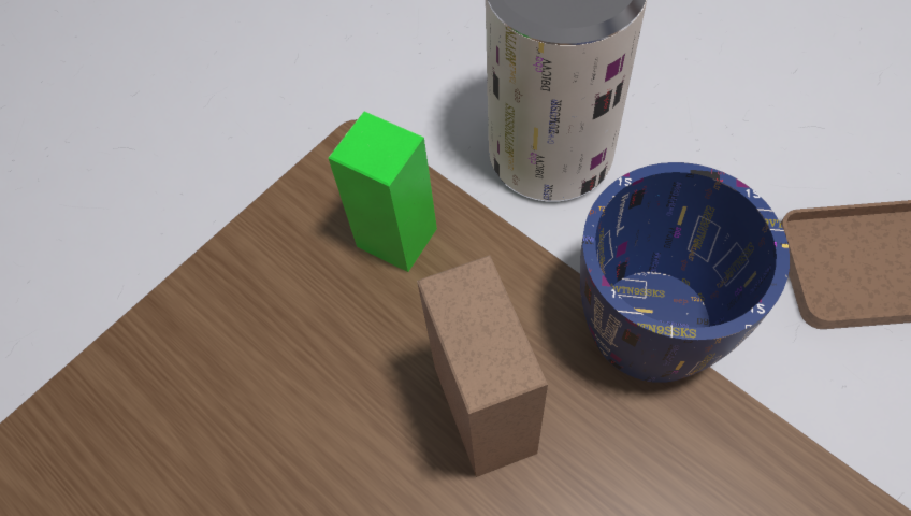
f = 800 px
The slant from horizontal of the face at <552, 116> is 90°.
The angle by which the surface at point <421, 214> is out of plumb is 0°.
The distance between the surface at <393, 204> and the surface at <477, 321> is 82 millimeters.
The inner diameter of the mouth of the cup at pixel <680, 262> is 69 millimeters.
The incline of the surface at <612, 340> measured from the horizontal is 84°.
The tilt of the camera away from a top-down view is 28°.
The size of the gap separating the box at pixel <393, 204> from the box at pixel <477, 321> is 52 millimeters.
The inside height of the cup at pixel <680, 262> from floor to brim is 72 millimeters.
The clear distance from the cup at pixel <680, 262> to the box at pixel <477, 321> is 36 millimeters.
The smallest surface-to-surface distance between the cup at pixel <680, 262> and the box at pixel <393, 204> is 76 millimeters.
